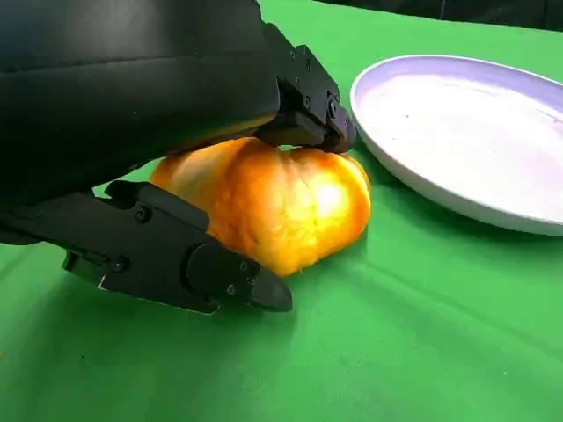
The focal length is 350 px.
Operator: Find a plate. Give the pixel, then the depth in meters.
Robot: (457, 133), 0.25 m
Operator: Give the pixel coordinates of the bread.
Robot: (281, 206)
